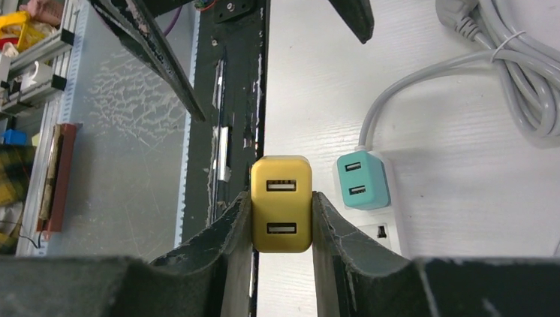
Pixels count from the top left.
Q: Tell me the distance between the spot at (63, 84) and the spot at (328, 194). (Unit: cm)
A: 64.5
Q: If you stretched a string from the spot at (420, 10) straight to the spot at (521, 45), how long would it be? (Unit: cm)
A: 11.3
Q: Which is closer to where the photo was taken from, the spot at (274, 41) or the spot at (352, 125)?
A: spot at (352, 125)
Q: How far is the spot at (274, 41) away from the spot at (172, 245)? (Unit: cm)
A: 29.6
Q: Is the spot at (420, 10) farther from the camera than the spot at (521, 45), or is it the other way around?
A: spot at (420, 10)
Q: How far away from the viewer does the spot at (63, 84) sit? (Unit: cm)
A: 68.5
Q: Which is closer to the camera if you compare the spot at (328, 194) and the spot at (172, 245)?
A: spot at (328, 194)
